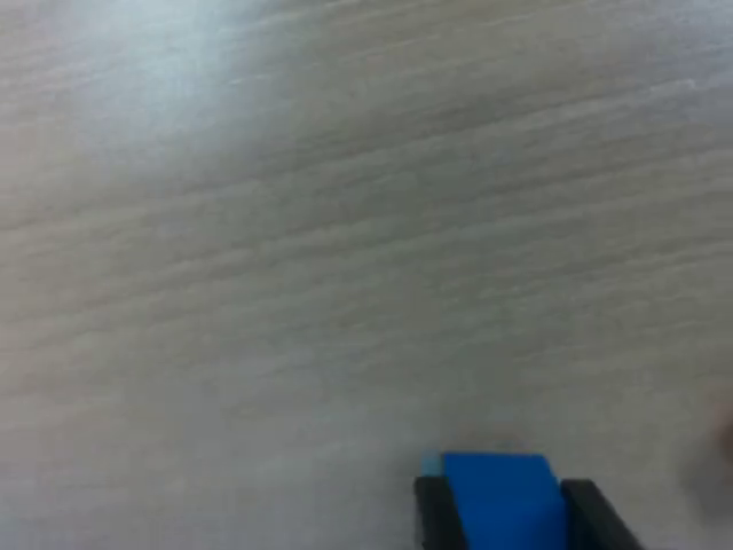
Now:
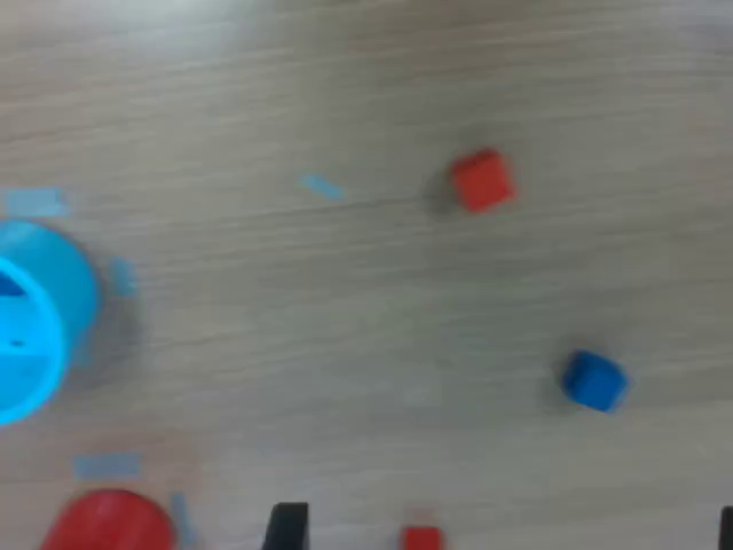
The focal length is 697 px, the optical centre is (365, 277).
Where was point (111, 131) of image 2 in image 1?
[41, 407]
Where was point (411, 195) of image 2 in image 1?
[656, 493]
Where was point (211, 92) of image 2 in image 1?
[232, 318]
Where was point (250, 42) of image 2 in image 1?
[305, 218]
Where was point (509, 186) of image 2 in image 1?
out of view
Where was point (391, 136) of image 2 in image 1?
[605, 378]
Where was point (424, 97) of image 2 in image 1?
[674, 295]
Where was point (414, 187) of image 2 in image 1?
[660, 476]
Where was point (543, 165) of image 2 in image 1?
out of view
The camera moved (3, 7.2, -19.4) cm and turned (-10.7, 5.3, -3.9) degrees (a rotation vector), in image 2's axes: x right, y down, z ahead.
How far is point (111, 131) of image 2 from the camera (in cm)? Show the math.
In image 1: (41, 407)
Lens distortion: small
Corrected for the turn = (41, 407) rotated by (10.7, -5.3, 3.9) degrees = (-40, 253)
Disparity in x = -40 - 111 = -151 px
Pixels from centre = -40 - 365 = -405 px
Depth = (focal length × move right - pixels from centre × move ahead) / disparity = (697 × 3 - (-405) × (-19.4)) / (-151) = (2091 - 7857) / (-151) = -5766 / (-151) = 38.2 cm
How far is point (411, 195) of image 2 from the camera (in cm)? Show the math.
In image 1: (656, 493)
Lens distortion: small
Corrected for the turn = (656, 493) rotated by (10.7, -5.3, 3.9) degrees = (563, 368)
Disparity in y = 368 - 195 = 173 px
Pixels from centre = 368 - 277 = 91 px
Depth = (focal length × move down - pixels from centre × move ahead) / disparity = (697 × 7.2 - 91 × (-19.4)) / 173 = (5018.4 - (-1765.4)) / 173 = 6783.8 / 173 = 39.2 cm
